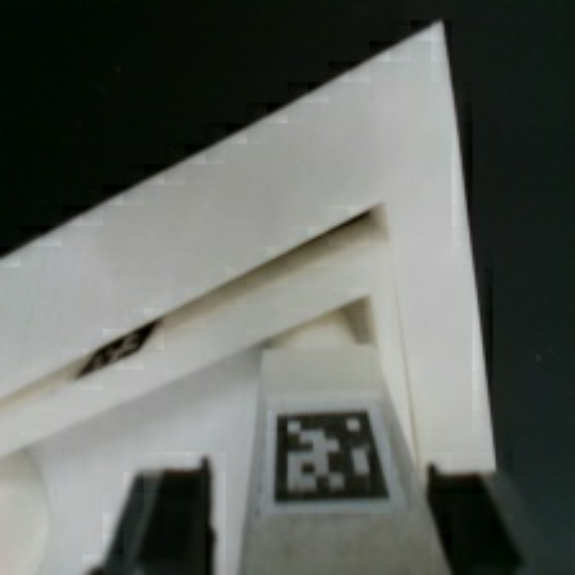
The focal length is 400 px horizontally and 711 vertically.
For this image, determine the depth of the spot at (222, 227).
Approximately 10.5 cm

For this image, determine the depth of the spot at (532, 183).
Approximately 13.0 cm

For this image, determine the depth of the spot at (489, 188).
Approximately 13.0 cm

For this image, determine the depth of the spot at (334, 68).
Approximately 12.5 cm

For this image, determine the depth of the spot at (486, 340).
Approximately 13.7 cm

